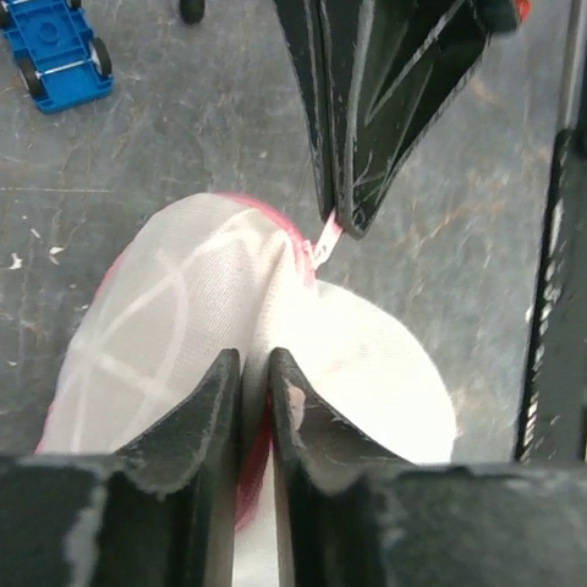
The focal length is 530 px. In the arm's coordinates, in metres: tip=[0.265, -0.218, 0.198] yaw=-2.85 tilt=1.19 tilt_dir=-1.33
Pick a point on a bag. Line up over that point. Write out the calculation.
Bag: at (188, 307)
Where the gripper would land: (254, 361)
Gap right in the image ≈ -0.019 m
Gap up in the image ≈ 0.020 m
Image right, in the arm's axes = (cos(yaw), sin(yaw)) = (cos(-2.85), sin(-2.85)) = (-0.958, -0.287)
Image up, in the arm's axes = (-sin(yaw), cos(yaw)) = (0.287, -0.958)
Move = gap right * image right + gap up * image up = -0.019 * (-0.958, -0.287) + 0.020 * (0.287, -0.958) = (0.024, -0.014) m
New position = tip + move = (0.265, -0.218) + (0.024, -0.014) = (0.289, -0.232) m
Distance to move = sqrt(0.024^2 + (-0.014)^2) = 0.028 m
Lined up before moving (within 0.02 m)? 0.028 >= 0.02, so no
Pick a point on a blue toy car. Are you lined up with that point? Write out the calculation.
Blue toy car: at (55, 51)
Where the gripper would land: (254, 361)
Gap right in the image ≈ -0.117 m
Gap up in the image ≈ 0.233 m
Image right, in the arm's axes = (cos(yaw), sin(yaw)) = (cos(-2.85), sin(-2.85)) = (-0.958, -0.287)
Image up, in the arm's axes = (-sin(yaw), cos(yaw)) = (0.287, -0.958)
Move = gap right * image right + gap up * image up = -0.117 * (-0.958, -0.287) + 0.233 * (0.287, -0.958) = (0.179, -0.190) m
New position = tip + move = (0.265, -0.218) + (0.179, -0.190) = (0.444, -0.408) m
Distance to move = sqrt(0.179^2 + (-0.190)^2) = 0.261 m
Lined up (within 0.02 m)? 0.261 >= 0.02, so no
